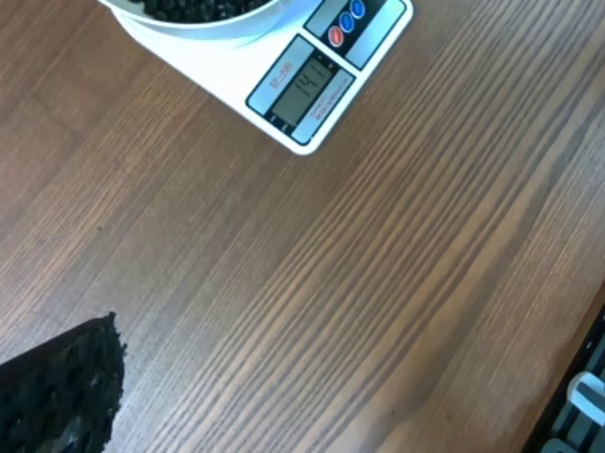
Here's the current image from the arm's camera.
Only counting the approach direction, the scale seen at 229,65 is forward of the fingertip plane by 30.1 cm.
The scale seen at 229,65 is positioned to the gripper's left.
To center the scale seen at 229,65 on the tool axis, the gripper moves 10.7 cm left and 2.9 cm down.
